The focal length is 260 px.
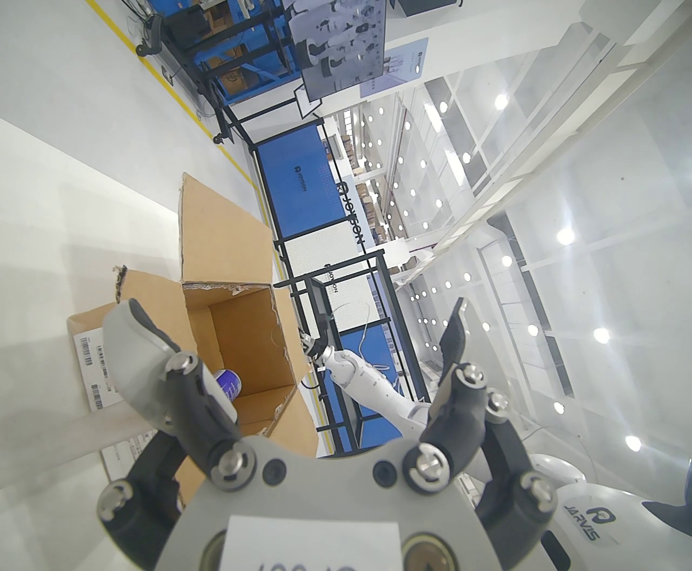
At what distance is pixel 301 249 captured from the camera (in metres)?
3.453

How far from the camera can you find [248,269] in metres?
0.453

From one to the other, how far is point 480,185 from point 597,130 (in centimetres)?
169.6

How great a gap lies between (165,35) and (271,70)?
124.9 centimetres

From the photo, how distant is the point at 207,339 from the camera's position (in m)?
0.543

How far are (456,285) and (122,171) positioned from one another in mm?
6100

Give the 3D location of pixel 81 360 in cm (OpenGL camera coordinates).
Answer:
(-30.2, -8.6, -29.6)

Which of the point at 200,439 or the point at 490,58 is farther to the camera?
the point at 490,58

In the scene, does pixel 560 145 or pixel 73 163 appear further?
pixel 560 145

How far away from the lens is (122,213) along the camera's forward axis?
42.5 cm

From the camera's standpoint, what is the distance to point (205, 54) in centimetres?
225.4

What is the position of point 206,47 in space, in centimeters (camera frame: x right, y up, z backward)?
(-103.5, 202.6, -201.7)

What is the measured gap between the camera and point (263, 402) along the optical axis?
50.4cm

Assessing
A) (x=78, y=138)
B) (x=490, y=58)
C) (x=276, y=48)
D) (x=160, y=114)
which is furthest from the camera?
(x=490, y=58)

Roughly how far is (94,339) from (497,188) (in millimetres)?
5117

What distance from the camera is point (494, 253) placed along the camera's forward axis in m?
4.959

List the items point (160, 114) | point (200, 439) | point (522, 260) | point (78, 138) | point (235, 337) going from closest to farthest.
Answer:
point (200, 439)
point (235, 337)
point (78, 138)
point (160, 114)
point (522, 260)

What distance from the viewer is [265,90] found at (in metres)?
2.904

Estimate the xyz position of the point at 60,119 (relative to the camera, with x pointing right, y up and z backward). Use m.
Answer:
(-1.143, 0.724, -0.976)

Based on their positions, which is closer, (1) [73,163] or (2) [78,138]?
(1) [73,163]

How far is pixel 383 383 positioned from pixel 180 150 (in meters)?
2.152

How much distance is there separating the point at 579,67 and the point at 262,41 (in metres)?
3.985

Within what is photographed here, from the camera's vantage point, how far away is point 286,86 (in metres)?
2.964
